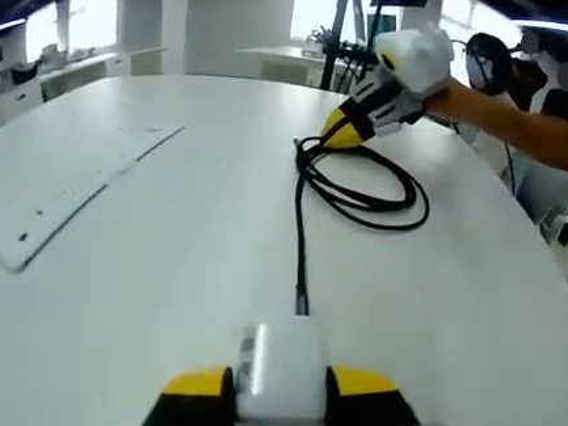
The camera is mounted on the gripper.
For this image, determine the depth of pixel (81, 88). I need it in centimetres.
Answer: Roughly 66.8 centimetres
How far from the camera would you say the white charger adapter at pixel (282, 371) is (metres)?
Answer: Roughly 0.088 metres
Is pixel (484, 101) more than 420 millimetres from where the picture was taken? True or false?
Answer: False
